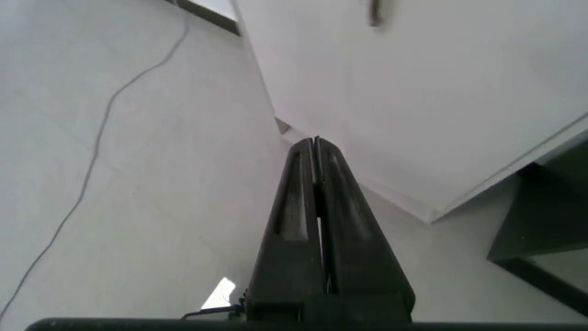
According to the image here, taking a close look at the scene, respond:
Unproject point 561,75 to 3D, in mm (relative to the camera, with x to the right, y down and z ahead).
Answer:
(249, -81, 275)

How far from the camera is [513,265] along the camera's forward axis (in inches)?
27.69

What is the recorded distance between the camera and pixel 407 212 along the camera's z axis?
790 mm

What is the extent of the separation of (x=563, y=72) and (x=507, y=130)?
0.107 m

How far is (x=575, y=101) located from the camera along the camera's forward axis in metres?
0.287

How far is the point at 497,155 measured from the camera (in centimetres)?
41.9

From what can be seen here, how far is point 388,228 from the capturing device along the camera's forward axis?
0.780 meters

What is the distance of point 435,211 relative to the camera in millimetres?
702

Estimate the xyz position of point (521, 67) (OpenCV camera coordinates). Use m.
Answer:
(0.224, -0.094, 0.291)

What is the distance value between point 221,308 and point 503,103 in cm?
74.2

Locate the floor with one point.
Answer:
[138, 184]

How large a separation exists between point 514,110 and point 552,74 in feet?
0.209

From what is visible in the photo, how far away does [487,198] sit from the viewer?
767 millimetres

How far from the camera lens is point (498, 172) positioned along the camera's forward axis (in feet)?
1.464
